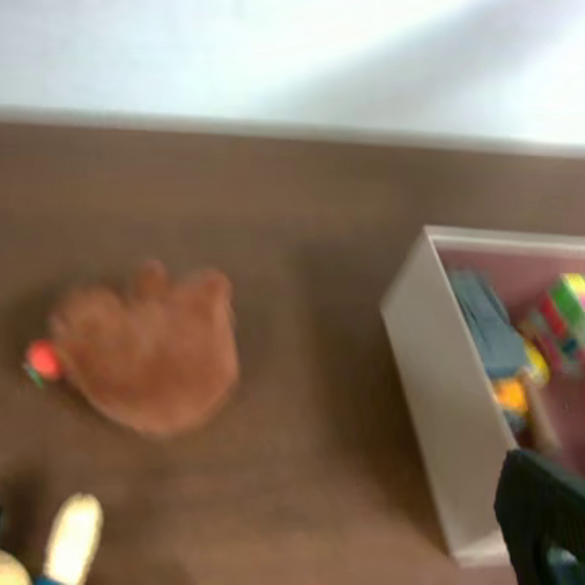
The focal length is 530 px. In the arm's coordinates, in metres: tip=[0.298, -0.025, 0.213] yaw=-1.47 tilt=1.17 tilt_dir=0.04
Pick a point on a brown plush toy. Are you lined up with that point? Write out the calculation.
Brown plush toy: pixel (140, 348)
Spot straight below the gripper: below the image
Offset right in the image ≈ -0.039 m
Offset up in the image ≈ 0.134 m
Image right, in the arm's axes = (cos(yaw), sin(yaw)) = (cos(-1.47), sin(-1.47)) = (0.101, -0.995)
Image up, in the arm's axes = (-sin(yaw), cos(yaw)) = (0.995, 0.101)
Move = offset right · image right + offset up · image up = -0.039 · (0.101, -0.995) + 0.134 · (0.995, 0.101) = (0.129, 0.052) m
New position = tip + move = (0.298, -0.025) + (0.129, 0.052) = (0.427, 0.027) m
Length of the move = √(0.129² + 0.052²) = 0.139 m
Lined up (within 0.02 m)? 0.139 ≥ 0.02, so no
